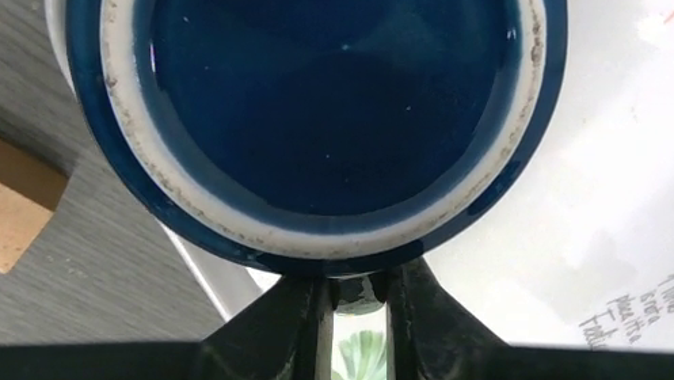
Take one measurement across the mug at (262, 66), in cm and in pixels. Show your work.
Physical size ≈ 8.0 cm
Endpoints: (63, 66), (563, 66)
Size in pixels = 563 - 63 = 500 px
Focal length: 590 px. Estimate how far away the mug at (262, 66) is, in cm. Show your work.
Depth = focal length · physical size / size in pixels = 590 · 8.0 / 500 = 9.4 cm
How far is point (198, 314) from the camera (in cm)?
21.3
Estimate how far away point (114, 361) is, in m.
0.034
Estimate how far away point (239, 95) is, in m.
0.097
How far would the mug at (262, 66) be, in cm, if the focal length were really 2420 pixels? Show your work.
Depth = focal length · physical size / size in pixels = 2420 · 8.0 / 500 = 38.7 cm
